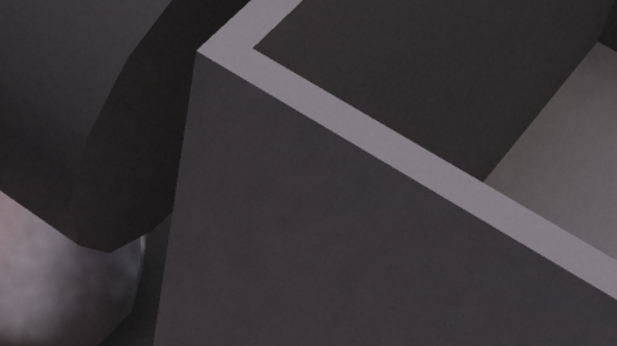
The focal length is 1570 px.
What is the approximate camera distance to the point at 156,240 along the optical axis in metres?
0.478

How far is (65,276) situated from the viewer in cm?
41.5

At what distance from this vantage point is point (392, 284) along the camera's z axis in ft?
0.928

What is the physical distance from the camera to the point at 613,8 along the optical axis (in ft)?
1.965

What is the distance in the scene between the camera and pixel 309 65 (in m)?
0.311

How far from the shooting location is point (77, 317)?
1.424 ft

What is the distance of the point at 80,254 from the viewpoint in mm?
411

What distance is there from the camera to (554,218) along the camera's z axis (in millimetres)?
552

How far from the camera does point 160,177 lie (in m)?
0.379
